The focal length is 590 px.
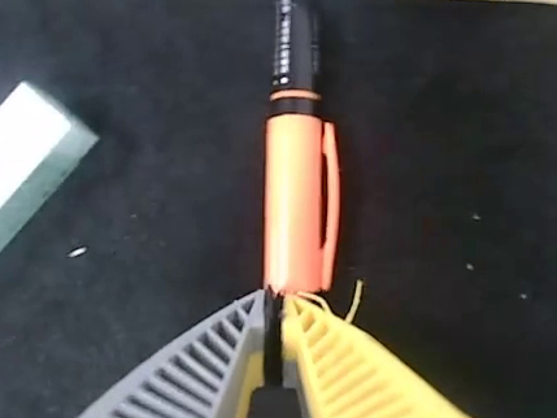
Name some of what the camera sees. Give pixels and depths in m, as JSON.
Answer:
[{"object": "orange pen", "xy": [294, 197], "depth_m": 0.132}]

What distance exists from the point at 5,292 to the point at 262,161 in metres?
0.070

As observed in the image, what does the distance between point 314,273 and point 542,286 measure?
0.052 metres

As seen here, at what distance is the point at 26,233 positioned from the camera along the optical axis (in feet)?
0.484

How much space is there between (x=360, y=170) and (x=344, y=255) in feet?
0.067

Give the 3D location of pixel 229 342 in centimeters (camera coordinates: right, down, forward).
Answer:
(-0.9, 2.5, 11.4)

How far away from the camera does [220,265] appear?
0.464 feet

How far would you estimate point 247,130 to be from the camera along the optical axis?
0.144 m

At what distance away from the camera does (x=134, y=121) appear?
14.7 cm

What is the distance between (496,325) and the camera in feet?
0.439

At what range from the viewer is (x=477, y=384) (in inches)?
5.26

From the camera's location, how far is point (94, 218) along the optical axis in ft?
0.478

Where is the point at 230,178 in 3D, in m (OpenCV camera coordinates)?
(-0.012, -0.007, 0.143)

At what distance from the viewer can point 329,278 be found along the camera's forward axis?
0.135 meters
